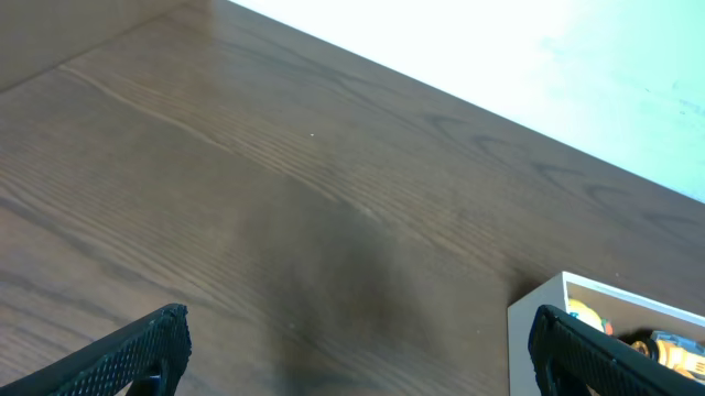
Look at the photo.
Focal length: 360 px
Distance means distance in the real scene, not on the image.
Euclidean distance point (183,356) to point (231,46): 25 inches
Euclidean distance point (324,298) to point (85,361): 13 inches
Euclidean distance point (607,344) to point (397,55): 26 inches
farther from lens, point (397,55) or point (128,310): point (397,55)
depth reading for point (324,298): 15 inches
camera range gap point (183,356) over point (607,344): 1 inch
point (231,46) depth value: 25 inches
